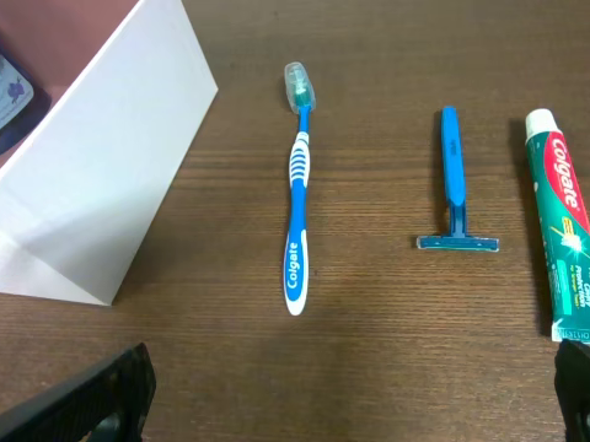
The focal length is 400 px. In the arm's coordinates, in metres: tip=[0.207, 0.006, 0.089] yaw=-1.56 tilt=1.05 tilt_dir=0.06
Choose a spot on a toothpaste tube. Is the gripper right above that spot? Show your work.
Toothpaste tube: pixel (586, 323)
Spot straight below the gripper: (363, 428)
Offset right in the image ≈ 0.105 m
Offset up in the image ≈ 0.043 m
Image right, in the arm's axes = (cos(yaw), sin(yaw)) = (cos(-1.56), sin(-1.56)) = (0.011, -1.000)
Image up, in the arm's axes = (-sin(yaw), cos(yaw)) = (1.000, 0.011)
Move = offset right × image right + offset up × image up = 0.105 × (0.011, -1.000) + 0.043 × (1.000, 0.011) = (0.044, -0.105) m
Goal = tip + move = (0.207, 0.006) + (0.044, -0.105) = (0.251, -0.099) m
Distance to move = √(0.044² + (-0.105)²) = 0.114 m
Lined up (within 0.02 m)? 0.114 ≥ 0.02, so no
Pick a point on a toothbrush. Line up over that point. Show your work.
Toothbrush: pixel (300, 91)
Spot straight below the gripper: (363, 428)
Offset right in the image ≈ -0.041 m
Offset up in the image ≈ 0.214 m
Image right, in the arm's axes = (cos(yaw), sin(yaw)) = (cos(-1.56), sin(-1.56)) = (0.011, -1.000)
Image up, in the arm's axes = (-sin(yaw), cos(yaw)) = (1.000, 0.011)
Move = offset right × image right + offset up × image up = -0.041 × (0.011, -1.000) + 0.214 × (1.000, 0.011) = (0.214, 0.043) m
Goal = tip + move = (0.207, 0.006) + (0.214, 0.043) = (0.421, 0.049) m
Distance to move = √(0.214² + 0.043²) = 0.218 m
Already lined up (within 0.02 m)? 0.218 ≥ 0.02, so no
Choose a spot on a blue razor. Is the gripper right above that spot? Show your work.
Blue razor: pixel (459, 241)
Spot straight below the gripper: (363, 428)
Offset right in the image ≈ 0.054 m
Offset up in the image ≈ 0.090 m
Image right, in the arm's axes = (cos(yaw), sin(yaw)) = (cos(-1.56), sin(-1.56)) = (0.011, -1.000)
Image up, in the arm's axes = (-sin(yaw), cos(yaw)) = (1.000, 0.011)
Move = offset right × image right + offset up × image up = 0.054 × (0.011, -1.000) + 0.090 × (1.000, 0.011) = (0.091, -0.053) m
Goal = tip + move = (0.207, 0.006) + (0.091, -0.053) = (0.298, -0.047) m
Distance to move = √(0.091² + (-0.053)²) = 0.105 m
Lined up (within 0.02 m)? 0.105 ≥ 0.02, so no
